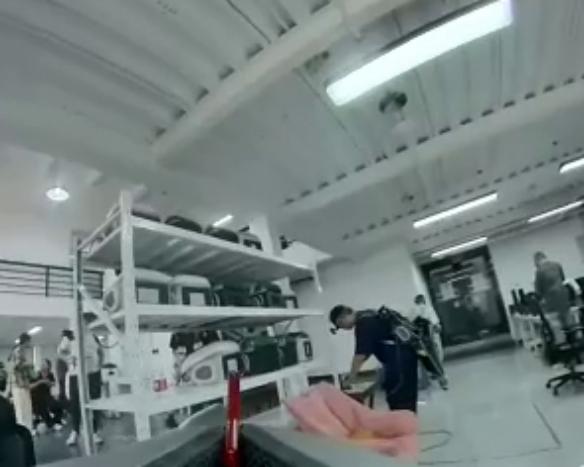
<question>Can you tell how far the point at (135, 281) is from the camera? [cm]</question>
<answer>roughly 137.2 cm</answer>
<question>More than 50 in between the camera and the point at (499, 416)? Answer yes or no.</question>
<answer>yes</answer>
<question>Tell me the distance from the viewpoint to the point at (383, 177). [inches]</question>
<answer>roughly 132.3 in</answer>
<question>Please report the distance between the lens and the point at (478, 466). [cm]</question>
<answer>roughly 170.5 cm</answer>
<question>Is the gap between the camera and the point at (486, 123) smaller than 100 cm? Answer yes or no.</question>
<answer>no</answer>
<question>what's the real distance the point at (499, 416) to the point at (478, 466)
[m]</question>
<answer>roughly 1.087 m</answer>
